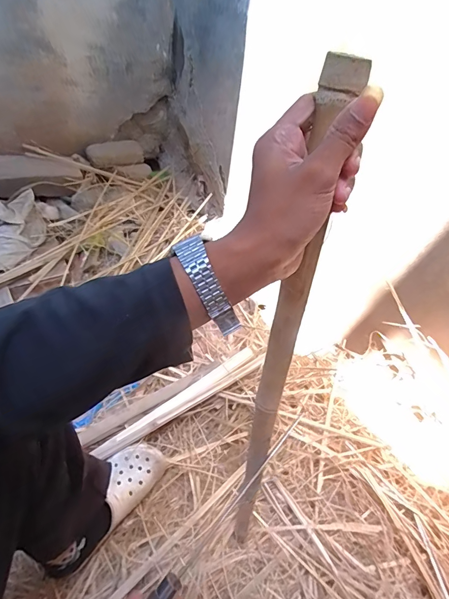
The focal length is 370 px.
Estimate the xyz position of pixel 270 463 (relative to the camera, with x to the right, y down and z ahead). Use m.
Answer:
(0.095, 0.339, 0.759)

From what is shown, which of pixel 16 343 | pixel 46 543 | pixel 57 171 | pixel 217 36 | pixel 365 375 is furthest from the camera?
pixel 57 171

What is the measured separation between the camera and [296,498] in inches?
28.98

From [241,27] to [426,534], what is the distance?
3.942 feet

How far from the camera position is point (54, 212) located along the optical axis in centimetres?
125.9

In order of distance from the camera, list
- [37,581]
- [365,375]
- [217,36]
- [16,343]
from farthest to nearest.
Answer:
[217,36], [365,375], [37,581], [16,343]

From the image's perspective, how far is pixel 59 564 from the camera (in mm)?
583

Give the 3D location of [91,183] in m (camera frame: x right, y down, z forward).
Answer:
(-0.484, -0.421, 1.339)

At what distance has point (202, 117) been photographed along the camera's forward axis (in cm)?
127.7

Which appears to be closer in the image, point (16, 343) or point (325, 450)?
point (16, 343)

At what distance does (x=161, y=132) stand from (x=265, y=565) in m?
1.498

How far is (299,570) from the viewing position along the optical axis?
66.4cm

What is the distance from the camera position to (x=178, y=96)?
1.378 m

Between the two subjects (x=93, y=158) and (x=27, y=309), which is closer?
(x=27, y=309)

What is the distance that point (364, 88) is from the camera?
0.229m

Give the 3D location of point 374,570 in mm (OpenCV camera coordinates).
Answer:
(272, 490, 667)

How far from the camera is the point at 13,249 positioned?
1.077 metres

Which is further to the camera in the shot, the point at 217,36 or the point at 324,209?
the point at 217,36

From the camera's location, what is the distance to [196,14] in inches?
42.45

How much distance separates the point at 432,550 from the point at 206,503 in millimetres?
419

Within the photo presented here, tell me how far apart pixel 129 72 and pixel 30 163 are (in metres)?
0.470

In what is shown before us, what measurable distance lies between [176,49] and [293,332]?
1298 mm

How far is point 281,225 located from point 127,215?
1139mm
